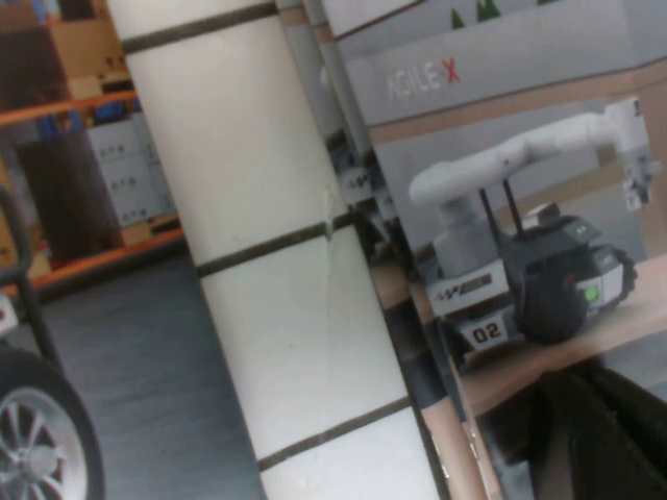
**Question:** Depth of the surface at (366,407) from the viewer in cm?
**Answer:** 12.9 cm

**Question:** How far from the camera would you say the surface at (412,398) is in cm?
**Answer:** 13.1 cm

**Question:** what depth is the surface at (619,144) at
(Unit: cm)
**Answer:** 11.4 cm

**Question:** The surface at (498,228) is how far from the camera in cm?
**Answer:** 11.2 cm

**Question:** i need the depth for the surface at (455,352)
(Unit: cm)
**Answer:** 11.7 cm

